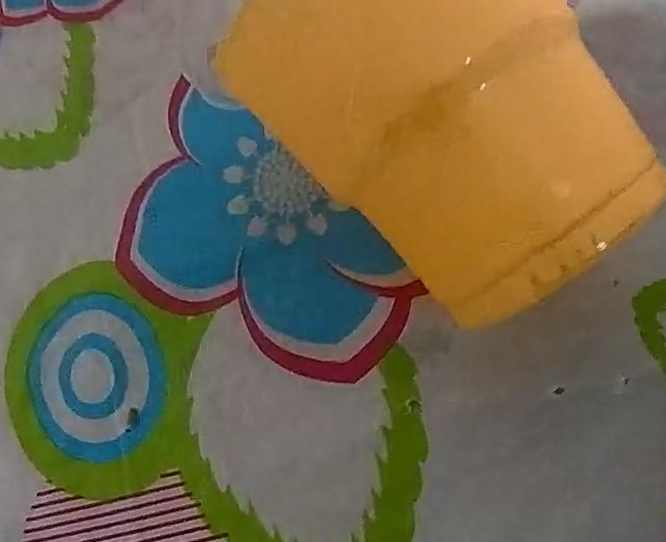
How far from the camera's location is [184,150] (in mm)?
156

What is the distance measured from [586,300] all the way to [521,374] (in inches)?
0.96

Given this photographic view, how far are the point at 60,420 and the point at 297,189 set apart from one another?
80mm

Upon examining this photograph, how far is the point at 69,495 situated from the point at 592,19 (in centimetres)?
18.9

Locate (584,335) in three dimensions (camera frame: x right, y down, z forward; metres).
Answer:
(0.058, 0.014, 0.137)

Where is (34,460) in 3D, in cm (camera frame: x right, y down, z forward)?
(-7.4, 4.4, 13.6)

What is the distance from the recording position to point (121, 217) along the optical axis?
0.15 metres

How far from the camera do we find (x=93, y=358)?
0.14 m

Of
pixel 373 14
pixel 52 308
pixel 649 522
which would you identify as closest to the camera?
pixel 373 14

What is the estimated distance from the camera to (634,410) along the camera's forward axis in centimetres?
13.1

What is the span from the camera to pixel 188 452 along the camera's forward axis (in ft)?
0.44

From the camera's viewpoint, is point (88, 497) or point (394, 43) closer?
point (394, 43)

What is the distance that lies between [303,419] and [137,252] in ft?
0.19

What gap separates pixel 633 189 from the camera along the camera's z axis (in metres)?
0.10

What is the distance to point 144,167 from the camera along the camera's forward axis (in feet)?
0.51

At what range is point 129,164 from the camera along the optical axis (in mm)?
156

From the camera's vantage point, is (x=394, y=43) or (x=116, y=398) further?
(x=116, y=398)

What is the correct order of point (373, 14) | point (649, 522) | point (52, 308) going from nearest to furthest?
point (373, 14) < point (649, 522) < point (52, 308)

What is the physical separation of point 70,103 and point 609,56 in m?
0.15

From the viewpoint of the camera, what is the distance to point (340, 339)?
0.460 ft

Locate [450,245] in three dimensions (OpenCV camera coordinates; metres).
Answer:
(0.019, -0.004, 0.103)

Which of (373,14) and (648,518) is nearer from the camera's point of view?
(373,14)
